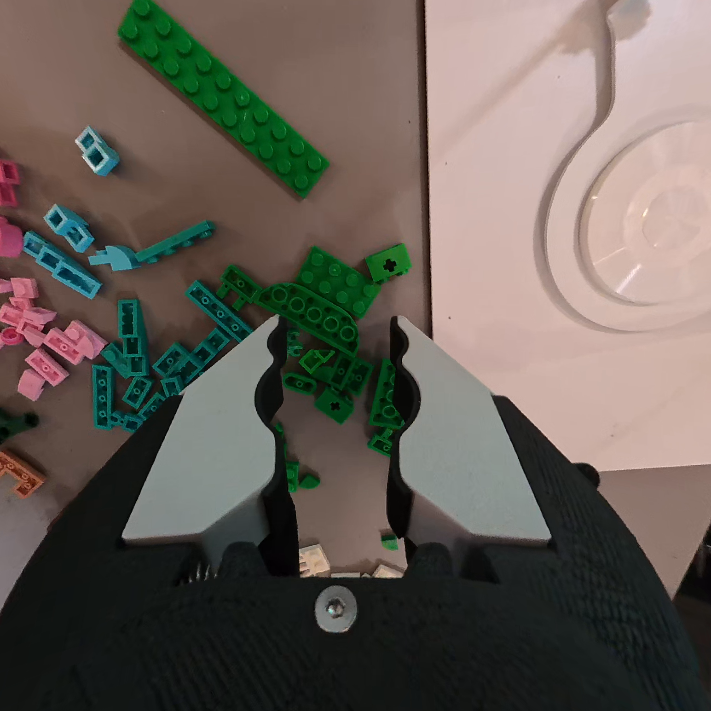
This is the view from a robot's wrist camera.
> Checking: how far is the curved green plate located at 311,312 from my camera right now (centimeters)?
Roughly 15.4 centimeters from the viewpoint.
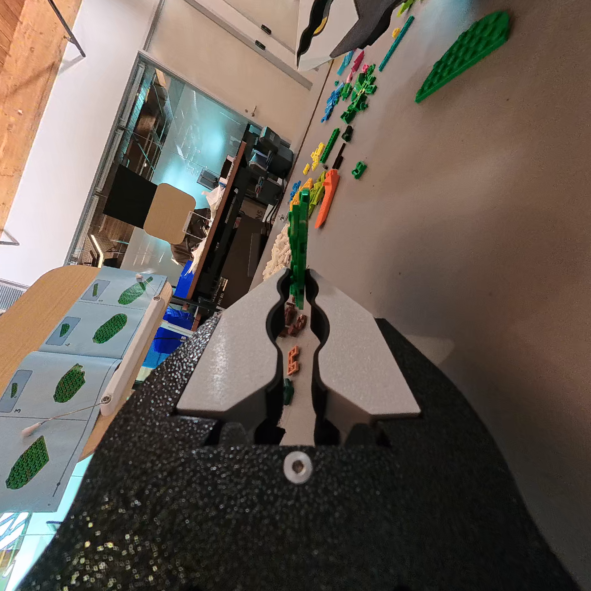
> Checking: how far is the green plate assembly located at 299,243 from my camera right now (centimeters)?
Roughly 12.1 centimeters from the viewpoint.
